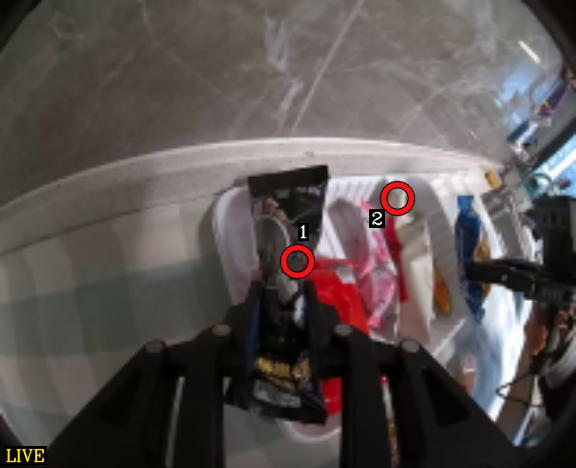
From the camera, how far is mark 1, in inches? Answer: about 3.7 inches
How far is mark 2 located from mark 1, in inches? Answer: about 6.9 inches
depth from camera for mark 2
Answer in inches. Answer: about 8.5 inches
